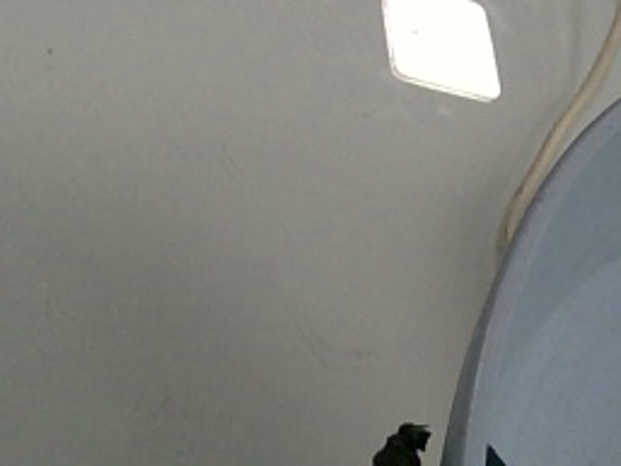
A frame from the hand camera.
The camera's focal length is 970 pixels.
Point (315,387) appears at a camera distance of 400 mm.
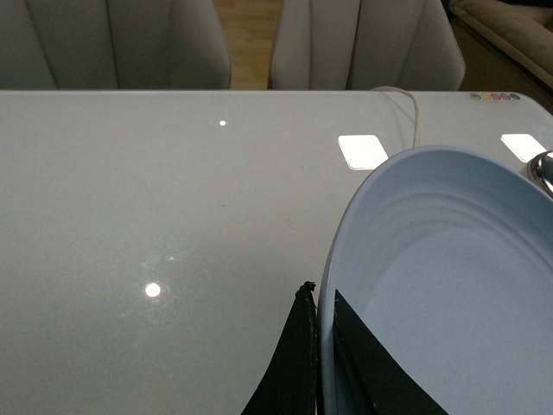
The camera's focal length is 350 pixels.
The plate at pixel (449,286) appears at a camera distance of 149 mm.
